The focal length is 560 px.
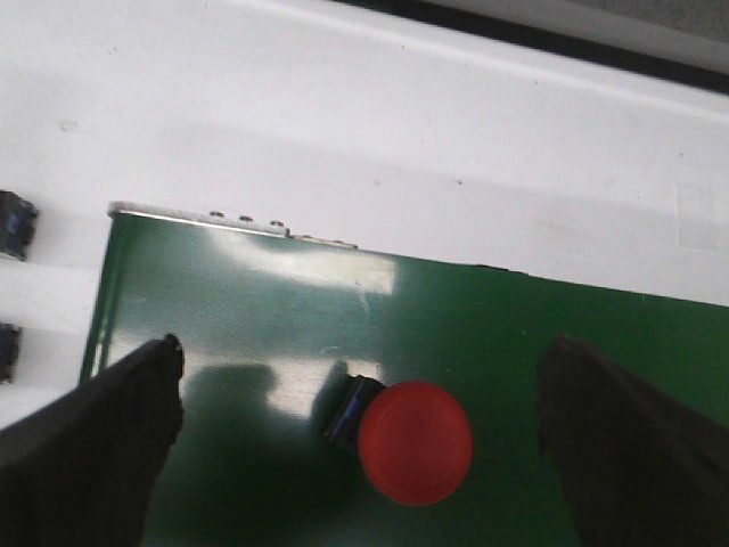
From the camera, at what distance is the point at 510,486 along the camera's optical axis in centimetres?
25.6

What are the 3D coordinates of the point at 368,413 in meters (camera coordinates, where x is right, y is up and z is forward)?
(0.001, -0.054, 0.185)

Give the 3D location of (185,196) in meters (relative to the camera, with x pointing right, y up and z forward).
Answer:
(-0.103, 0.030, 0.320)

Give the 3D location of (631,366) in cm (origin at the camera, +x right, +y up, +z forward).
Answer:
(13.2, -5.9, 27.9)

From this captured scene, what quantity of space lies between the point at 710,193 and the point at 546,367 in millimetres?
353

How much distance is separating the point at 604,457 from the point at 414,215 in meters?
0.26

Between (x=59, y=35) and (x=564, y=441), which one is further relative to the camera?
(x=59, y=35)

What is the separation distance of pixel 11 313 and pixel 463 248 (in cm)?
25.2

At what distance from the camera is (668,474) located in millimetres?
74

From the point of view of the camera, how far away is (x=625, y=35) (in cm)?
38.2

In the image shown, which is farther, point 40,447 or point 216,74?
point 216,74

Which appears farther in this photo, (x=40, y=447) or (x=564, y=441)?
(x=564, y=441)

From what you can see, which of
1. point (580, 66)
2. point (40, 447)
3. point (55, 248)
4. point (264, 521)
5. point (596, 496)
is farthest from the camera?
point (580, 66)

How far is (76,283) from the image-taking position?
0.30 metres

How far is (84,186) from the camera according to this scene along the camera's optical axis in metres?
0.31

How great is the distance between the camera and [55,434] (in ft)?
0.23

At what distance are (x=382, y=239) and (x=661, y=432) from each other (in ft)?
0.87

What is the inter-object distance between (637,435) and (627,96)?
1.231ft

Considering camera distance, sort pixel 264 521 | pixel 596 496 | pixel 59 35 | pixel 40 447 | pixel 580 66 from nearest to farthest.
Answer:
pixel 40 447 < pixel 596 496 < pixel 264 521 < pixel 59 35 < pixel 580 66

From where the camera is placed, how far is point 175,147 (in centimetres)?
32.6

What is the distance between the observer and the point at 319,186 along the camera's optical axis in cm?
33.8

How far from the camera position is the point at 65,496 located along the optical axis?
7.1 centimetres

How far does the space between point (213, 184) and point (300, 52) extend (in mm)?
103
